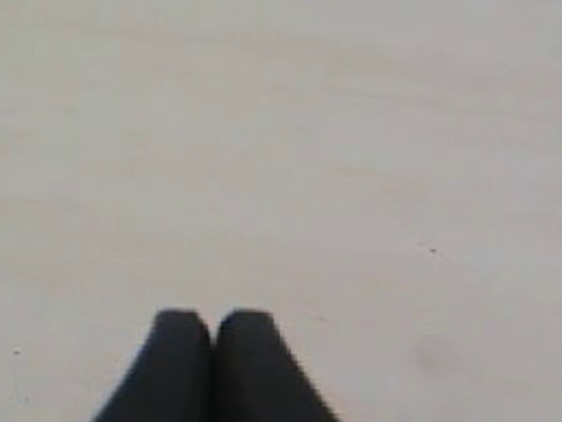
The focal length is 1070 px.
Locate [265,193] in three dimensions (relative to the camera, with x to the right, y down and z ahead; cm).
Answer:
(-0.6, -0.7, 45.4)

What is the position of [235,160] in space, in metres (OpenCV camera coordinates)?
(-0.020, -0.022, 0.467)

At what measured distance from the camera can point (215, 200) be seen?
0.445 metres

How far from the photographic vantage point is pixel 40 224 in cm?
41.0

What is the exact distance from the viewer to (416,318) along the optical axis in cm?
41.8

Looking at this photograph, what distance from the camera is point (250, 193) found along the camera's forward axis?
0.452 meters

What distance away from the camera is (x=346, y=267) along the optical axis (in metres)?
0.431

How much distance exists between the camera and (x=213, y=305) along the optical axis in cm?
40.2

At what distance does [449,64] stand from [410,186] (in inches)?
4.52

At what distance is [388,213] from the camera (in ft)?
1.517

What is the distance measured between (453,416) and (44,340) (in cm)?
14.3

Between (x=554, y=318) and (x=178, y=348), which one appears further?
(x=554, y=318)

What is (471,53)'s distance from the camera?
0.584 meters

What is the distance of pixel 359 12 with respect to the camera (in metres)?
0.592

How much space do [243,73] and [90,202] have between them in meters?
0.130

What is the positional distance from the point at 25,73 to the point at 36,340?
0.162 metres

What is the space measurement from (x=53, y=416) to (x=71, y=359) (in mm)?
24

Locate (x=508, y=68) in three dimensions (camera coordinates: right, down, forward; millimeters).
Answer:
(119, -75, 577)

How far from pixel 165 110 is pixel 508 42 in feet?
0.708
